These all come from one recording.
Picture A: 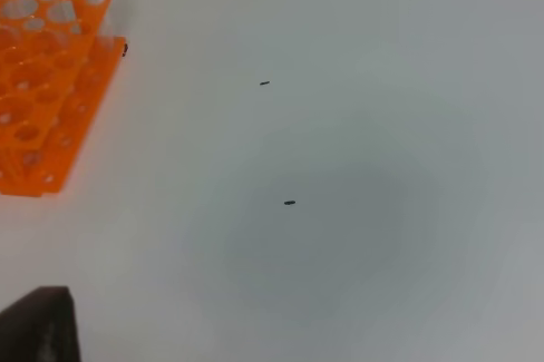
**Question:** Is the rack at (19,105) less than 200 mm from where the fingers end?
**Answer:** Nope

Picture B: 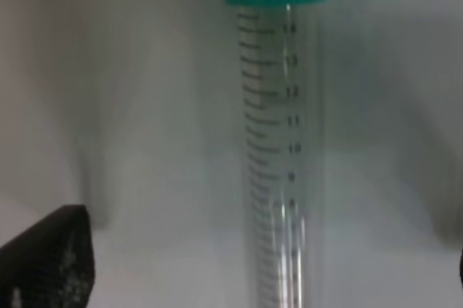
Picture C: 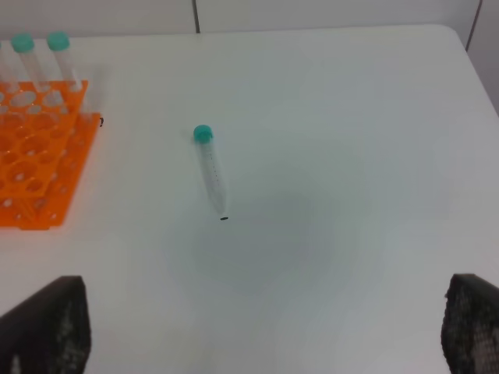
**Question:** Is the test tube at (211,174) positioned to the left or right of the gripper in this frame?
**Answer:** left

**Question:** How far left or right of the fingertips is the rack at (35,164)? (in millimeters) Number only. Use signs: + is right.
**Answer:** -207

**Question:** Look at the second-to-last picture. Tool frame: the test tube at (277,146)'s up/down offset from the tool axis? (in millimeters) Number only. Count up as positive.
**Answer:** 18

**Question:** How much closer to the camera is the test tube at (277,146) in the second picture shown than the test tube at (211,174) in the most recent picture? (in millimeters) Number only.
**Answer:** 373

